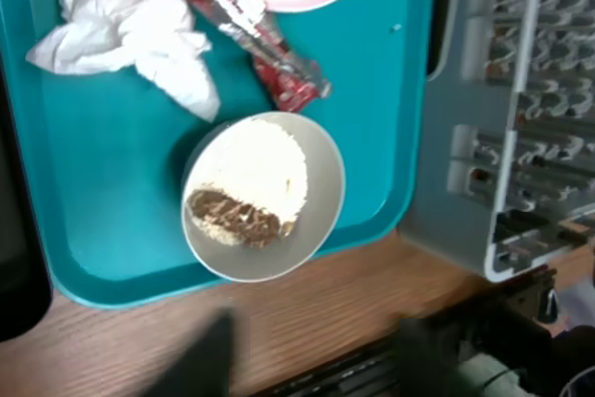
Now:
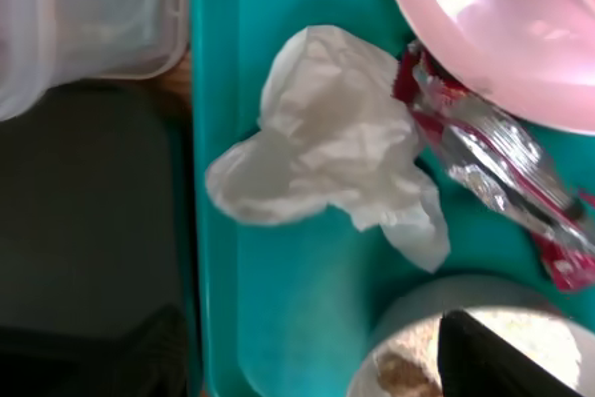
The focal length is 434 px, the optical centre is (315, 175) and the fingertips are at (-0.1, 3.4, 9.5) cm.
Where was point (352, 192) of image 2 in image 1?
[154, 47]
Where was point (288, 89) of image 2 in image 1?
out of view
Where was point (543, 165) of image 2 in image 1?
[267, 18]
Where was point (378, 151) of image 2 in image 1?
[170, 19]
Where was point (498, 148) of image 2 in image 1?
[242, 8]
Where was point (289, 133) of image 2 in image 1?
[103, 13]
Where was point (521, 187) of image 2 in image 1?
[256, 32]
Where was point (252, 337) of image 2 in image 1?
[78, 222]
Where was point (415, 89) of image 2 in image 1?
out of view
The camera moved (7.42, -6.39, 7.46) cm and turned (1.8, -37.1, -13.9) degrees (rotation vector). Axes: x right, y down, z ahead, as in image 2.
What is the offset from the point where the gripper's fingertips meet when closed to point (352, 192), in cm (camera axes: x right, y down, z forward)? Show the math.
In image 1: (154, 47)
Lens distortion: small
Corrected for the turn = (154, 47) rotated by (-1.8, 37.1, 13.9) degrees = (477, 62)
Parallax in y = 62 − 192 = -130 px
Pixels from centre = 62 − 175 = -113 px
Depth = (focal length × move down − pixels from centre × move ahead) / parallax = (434 × (-6.39) − (-113) × 7.46) / (-130) = (-2773.26 − (-842.98)) / (-130) = -1930.28 / (-130) = 14.8 cm
Right of the camera = (x − centre x) × depth / focal length = (352 − 315) × 14.8 / 434 = 1.3 cm
Down from the camera = (y − centre y) × depth / focal length = (192 − 175) × 14.8 / 434 = 0.6 cm
Offset = (right, down, depth) − fingertips = (1.3, 0.6, 14.8) − (-0.1, 3.4, 9.5) = (1.4, -2.8, 5.3) cm
Between the fingers? no
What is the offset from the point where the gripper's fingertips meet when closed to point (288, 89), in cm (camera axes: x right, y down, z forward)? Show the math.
In image 1: out of view, so can't triangulate
Depth ≈ 16.2 cm
Right of the camera = (x − centre x) × depth / focal length = (288 − 315) × 16.2 / 434 = -1.0 cm
Down from the camera = (y − centre y) × depth / focal length = (89 − 175) × 16.2 / 434 = -3.2 cm
Offset = (right, down, depth) − fingertips = (-1.0, -3.2, 16.2) − (-0.1, 3.4, 9.5) = (-0.9, -6.6, 6.7) cm
Between the fingers? no
